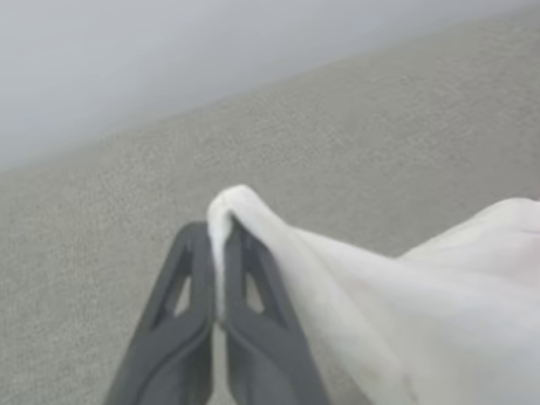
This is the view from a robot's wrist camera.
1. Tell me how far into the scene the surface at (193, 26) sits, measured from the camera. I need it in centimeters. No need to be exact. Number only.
58
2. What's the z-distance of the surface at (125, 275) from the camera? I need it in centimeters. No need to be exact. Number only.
31
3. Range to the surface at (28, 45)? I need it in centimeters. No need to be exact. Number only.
53
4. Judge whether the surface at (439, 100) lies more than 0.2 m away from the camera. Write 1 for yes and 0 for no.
1
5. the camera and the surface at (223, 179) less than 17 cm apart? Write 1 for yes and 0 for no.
0
